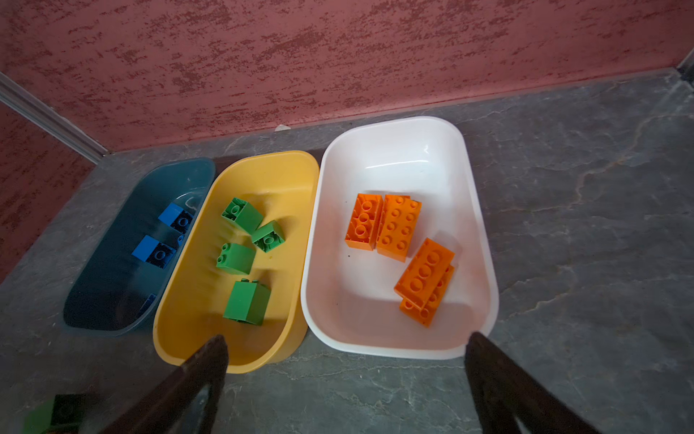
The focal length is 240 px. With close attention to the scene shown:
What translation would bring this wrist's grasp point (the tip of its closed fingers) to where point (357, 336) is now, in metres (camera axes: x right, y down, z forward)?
(0.016, 0.070, 0.154)

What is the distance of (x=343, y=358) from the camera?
0.25 m

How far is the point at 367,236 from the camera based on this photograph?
0.29 metres

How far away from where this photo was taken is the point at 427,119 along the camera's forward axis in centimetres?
29.2

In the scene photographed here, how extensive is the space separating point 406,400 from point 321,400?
81 millimetres

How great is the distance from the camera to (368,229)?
0.29m

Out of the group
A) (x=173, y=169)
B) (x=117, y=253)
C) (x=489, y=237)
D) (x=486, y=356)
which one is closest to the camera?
(x=486, y=356)

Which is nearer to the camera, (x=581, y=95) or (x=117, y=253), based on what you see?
(x=581, y=95)

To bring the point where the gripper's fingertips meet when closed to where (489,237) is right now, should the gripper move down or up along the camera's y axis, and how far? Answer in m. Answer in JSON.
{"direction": "up", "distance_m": 0.023}

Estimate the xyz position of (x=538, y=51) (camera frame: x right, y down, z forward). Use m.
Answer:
(0.274, -0.209, 0.341)

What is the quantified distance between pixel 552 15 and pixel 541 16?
0.01 metres

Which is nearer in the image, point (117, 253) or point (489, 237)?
point (489, 237)

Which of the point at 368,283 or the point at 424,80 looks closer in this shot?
the point at 368,283

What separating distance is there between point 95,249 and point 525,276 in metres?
0.54

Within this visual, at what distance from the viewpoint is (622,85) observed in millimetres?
315

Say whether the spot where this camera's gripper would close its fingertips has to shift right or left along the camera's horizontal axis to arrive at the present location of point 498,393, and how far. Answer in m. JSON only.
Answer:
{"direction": "right", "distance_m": 0.048}

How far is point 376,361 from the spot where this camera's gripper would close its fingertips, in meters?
0.17

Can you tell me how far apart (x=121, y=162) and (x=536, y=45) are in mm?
863

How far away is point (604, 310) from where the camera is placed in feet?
0.69

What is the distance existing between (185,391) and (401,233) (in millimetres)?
216

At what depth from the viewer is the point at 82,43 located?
0.43 meters

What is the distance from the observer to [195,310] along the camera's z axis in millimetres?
298

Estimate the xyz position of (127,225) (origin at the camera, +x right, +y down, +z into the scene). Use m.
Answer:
(-0.338, 0.021, 0.382)

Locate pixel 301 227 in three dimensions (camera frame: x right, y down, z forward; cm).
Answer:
(-5.7, 2.2, 34.2)

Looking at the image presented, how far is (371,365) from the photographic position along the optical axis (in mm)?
240

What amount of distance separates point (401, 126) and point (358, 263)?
168 mm

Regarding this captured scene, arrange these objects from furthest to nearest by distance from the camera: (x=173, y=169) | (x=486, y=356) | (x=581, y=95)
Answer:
(x=173, y=169) → (x=581, y=95) → (x=486, y=356)
